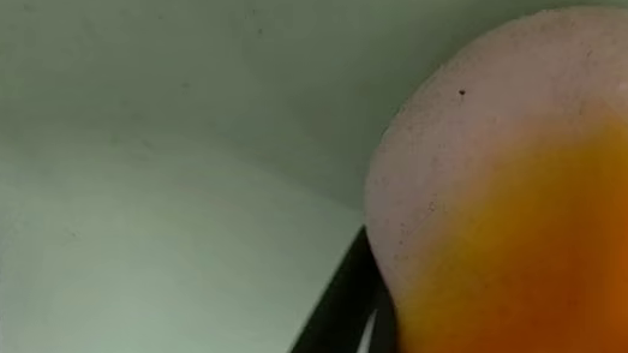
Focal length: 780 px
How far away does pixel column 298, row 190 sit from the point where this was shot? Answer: Depth: 0.131 metres.
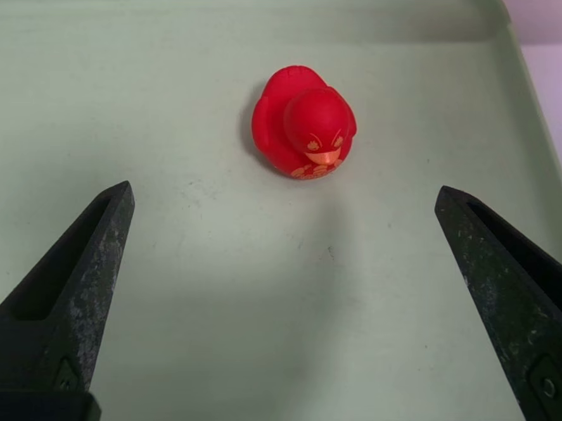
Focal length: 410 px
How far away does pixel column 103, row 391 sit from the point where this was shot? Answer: Depth: 0.154 metres.
